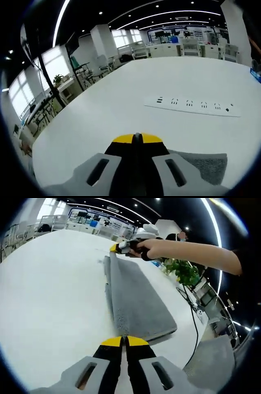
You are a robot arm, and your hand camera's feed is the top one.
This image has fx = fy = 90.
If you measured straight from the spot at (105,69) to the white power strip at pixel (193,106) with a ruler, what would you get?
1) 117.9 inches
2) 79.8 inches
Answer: 1)
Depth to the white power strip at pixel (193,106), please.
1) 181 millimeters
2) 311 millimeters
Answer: 1)
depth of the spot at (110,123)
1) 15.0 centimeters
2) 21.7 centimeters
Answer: 2)
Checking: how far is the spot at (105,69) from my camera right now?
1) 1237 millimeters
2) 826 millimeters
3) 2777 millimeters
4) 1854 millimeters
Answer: 3)
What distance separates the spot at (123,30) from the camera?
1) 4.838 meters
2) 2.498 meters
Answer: 1)
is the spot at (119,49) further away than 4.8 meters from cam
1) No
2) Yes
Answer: 1)
